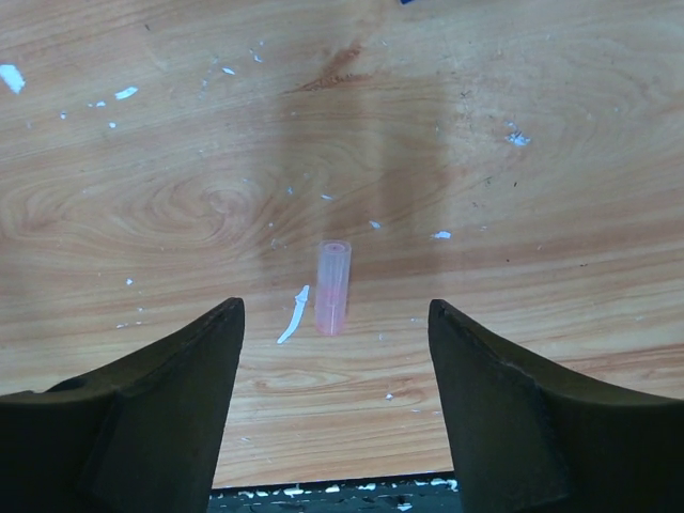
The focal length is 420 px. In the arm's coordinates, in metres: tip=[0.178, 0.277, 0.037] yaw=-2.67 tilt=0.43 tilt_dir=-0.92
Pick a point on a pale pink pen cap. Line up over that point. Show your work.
Pale pink pen cap: at (333, 251)
Where the gripper would land: (328, 275)
Error right in the image ≈ 0.002 m
Error up in the image ≈ 0.011 m
Image right, in the arm's axes = (cos(yaw), sin(yaw)) = (cos(-2.67), sin(-2.67)) = (-0.891, -0.454)
Image up, in the arm's axes = (-sin(yaw), cos(yaw)) = (0.454, -0.891)
Move = error right × image right + error up × image up = 0.002 × (-0.891, -0.454) + 0.011 × (0.454, -0.891) = (0.003, -0.011) m
Goal = tip + move = (0.178, 0.277) + (0.003, -0.011) = (0.181, 0.266) m
Distance to move = √(0.003² + (-0.011)²) = 0.011 m
Lined up already (within 0.02 m)? 0.011 < 0.02, so yes
